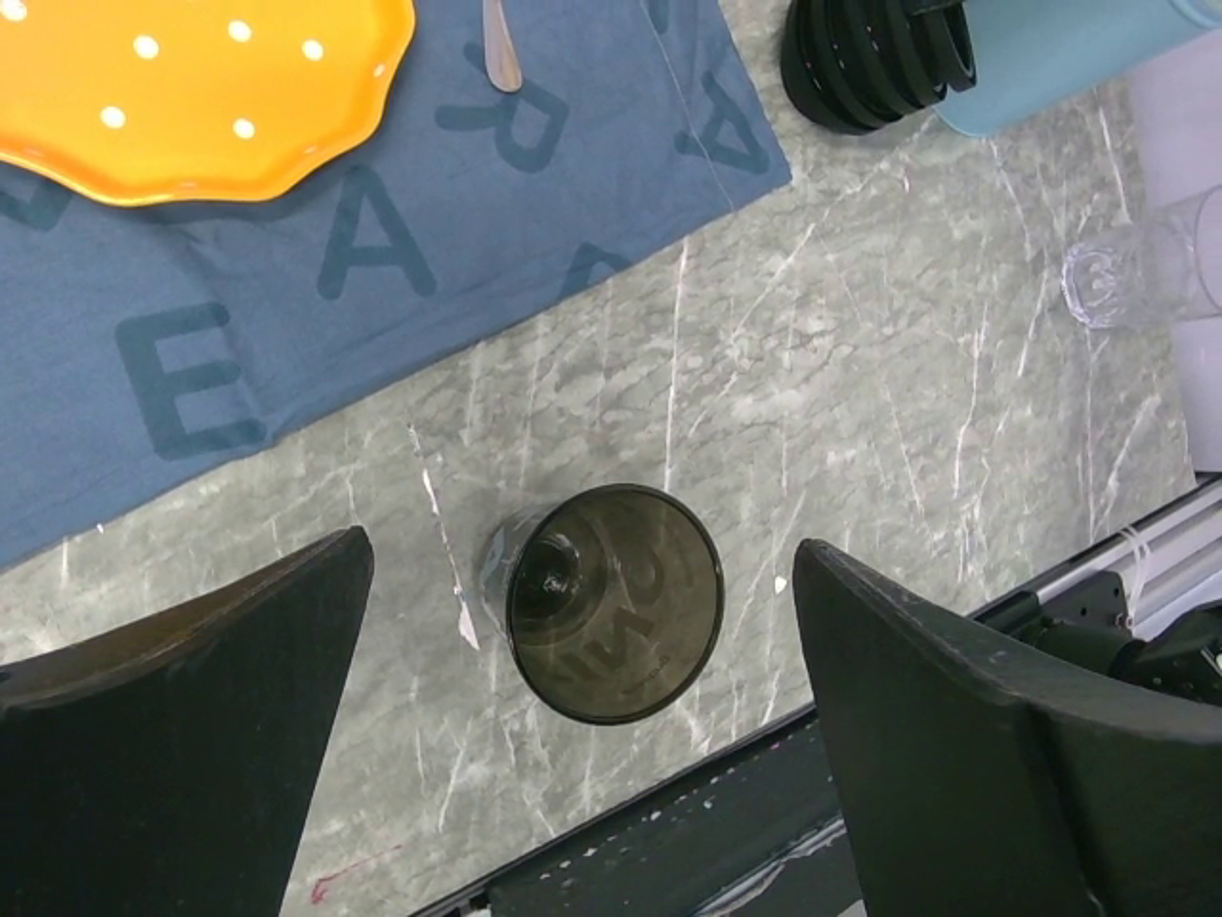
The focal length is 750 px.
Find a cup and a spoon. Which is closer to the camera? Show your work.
Cup: pixel (1152, 272), depth ≈ 49.0 cm
Spoon: pixel (503, 65), depth ≈ 35.0 cm
Depths: 35.0 < 49.0
Answer: spoon
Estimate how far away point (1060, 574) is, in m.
0.529
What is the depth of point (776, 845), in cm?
41.7
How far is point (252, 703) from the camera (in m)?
0.102
